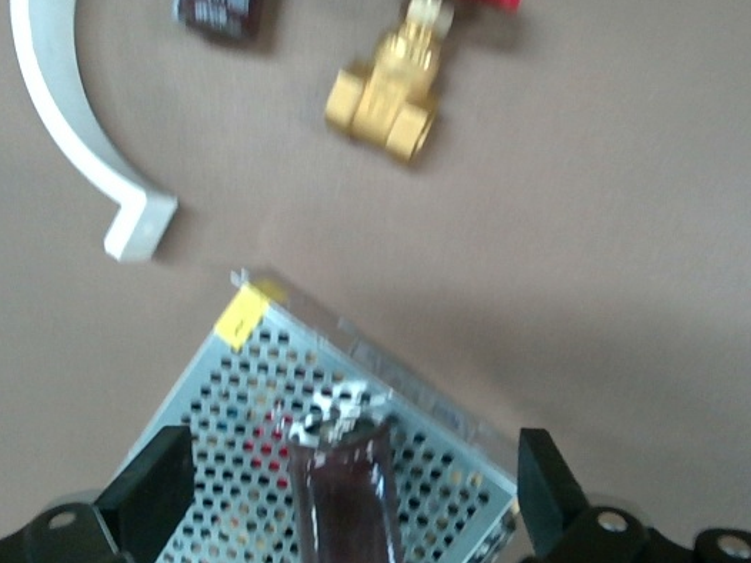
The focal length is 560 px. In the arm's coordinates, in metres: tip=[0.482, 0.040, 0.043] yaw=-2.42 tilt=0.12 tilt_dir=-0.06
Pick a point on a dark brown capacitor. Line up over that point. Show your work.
Dark brown capacitor: at (346, 507)
Spot straight below the gripper: (355, 458)
Error right in the image ≈ -0.001 m
Error up in the image ≈ -0.011 m
Image right, in the arm's axes = (cos(yaw), sin(yaw)) = (cos(-2.42), sin(-2.42)) = (-0.751, -0.661)
Image up, in the arm's axes = (-sin(yaw), cos(yaw)) = (0.661, -0.751)
Move = error right × image right + error up × image up = -0.001 × (-0.751, -0.661) + (-0.011) × (0.661, -0.751) = (-0.007, 0.009) m
Goal = tip + move = (0.482, 0.040) + (-0.007, 0.009) = (0.475, 0.049) m
Length of the move = √((-0.007)² + 0.009²) = 0.011 m
Lined up before moving (within 0.02 m)? 0.011 < 0.02, so yes
